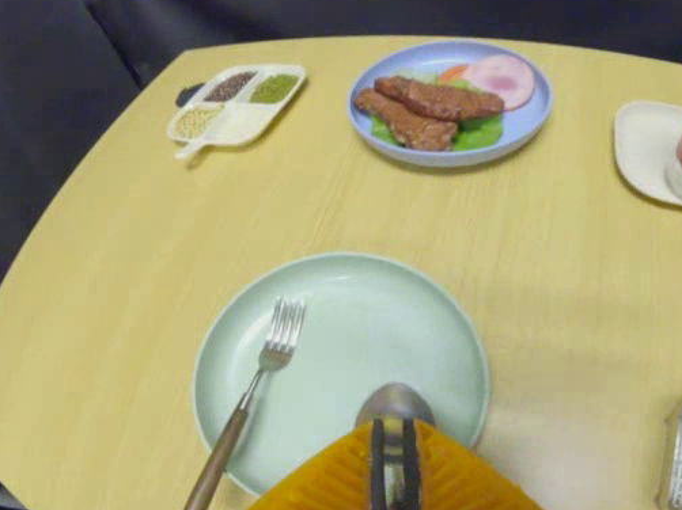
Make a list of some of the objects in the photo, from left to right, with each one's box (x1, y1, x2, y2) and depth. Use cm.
white compartment tray: [166, 64, 307, 157]; 46.2 cm
light green plate: [193, 252, 489, 494]; 30.2 cm
blue oval plate: [346, 41, 553, 168]; 39.5 cm
brown cooked meat: [355, 90, 458, 151]; 37.4 cm
brown cooked meat: [375, 76, 504, 122]; 39.0 cm

